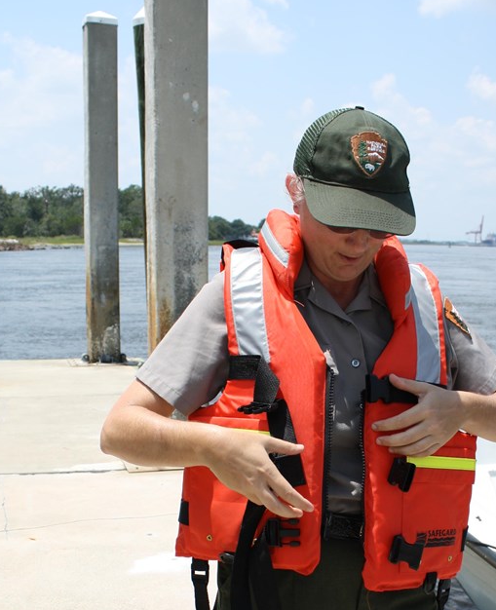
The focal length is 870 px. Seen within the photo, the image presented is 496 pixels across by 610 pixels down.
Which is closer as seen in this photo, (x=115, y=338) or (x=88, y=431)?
(x=88, y=431)

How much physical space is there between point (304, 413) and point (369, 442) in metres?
0.14

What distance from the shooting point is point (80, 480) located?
5123 millimetres

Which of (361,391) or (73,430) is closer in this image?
(361,391)

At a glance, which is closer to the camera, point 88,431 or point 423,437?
point 423,437

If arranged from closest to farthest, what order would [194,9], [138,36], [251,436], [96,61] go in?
[251,436] → [194,9] → [138,36] → [96,61]

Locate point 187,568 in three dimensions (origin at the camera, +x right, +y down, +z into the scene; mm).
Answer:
(-269, 1173, 3864)

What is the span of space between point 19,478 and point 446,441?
3959mm

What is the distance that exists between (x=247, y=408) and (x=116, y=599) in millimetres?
2236

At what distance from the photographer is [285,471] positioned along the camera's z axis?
5.06 ft

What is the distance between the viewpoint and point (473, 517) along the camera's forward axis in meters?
4.57

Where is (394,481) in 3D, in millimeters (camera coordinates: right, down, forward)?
(270, 327, 1608)

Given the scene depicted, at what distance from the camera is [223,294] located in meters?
1.67

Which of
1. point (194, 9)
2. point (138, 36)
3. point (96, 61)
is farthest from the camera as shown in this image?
point (96, 61)

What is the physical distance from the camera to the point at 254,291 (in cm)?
166

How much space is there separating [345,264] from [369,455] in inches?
14.3

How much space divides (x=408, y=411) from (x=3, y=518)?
133 inches

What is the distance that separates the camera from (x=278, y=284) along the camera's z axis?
1.69m

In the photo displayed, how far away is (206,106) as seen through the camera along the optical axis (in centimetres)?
564

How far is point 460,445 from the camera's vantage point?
5.62ft

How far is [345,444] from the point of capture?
65.0 inches

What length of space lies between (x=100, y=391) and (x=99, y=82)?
3.94 metres

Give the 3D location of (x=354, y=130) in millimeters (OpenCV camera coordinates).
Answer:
(196, -322, 1599)
